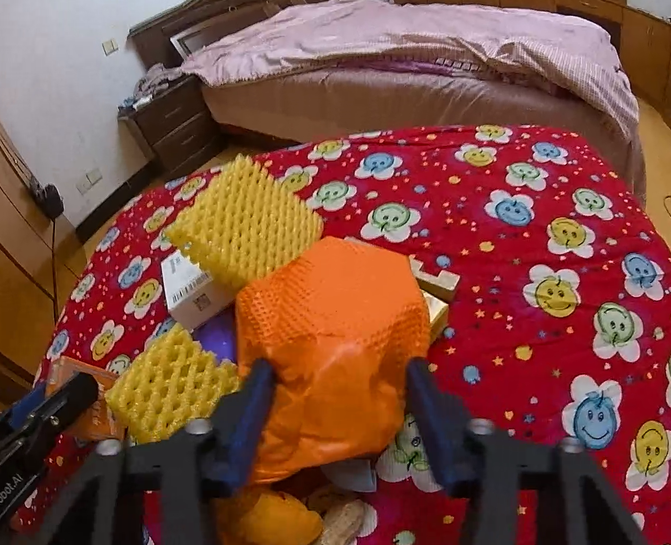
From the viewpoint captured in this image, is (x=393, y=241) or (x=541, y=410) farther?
(x=393, y=241)

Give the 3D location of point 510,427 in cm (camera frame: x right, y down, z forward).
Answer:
(7.8, 6.8, 11.5)

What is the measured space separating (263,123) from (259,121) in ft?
0.104

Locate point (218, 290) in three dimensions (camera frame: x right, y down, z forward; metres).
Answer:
(-0.063, 0.009, 0.166)

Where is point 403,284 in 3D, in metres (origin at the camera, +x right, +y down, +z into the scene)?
(0.028, 0.005, 0.130)

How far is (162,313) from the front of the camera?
8.42 inches

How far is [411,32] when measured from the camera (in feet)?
2.466

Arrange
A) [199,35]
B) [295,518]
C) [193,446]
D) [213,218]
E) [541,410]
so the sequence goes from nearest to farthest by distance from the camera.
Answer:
1. [193,446]
2. [295,518]
3. [541,410]
4. [213,218]
5. [199,35]

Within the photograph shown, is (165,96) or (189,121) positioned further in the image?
(189,121)

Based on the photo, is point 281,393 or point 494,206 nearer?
point 281,393

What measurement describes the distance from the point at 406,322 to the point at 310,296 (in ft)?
0.121

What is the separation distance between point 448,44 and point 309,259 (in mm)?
848

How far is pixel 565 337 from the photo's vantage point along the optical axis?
0.133 meters

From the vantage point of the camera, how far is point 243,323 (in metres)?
0.125

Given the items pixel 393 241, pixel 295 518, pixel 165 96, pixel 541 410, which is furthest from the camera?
pixel 165 96

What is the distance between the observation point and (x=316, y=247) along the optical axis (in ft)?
0.489

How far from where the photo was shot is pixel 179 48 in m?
1.412

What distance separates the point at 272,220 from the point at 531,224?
168mm

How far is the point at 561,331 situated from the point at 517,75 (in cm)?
71.8

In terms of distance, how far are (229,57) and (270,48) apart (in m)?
0.300

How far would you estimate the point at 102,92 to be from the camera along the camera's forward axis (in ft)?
4.200

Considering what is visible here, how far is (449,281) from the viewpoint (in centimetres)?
16.3

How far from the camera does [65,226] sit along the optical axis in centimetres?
142.5
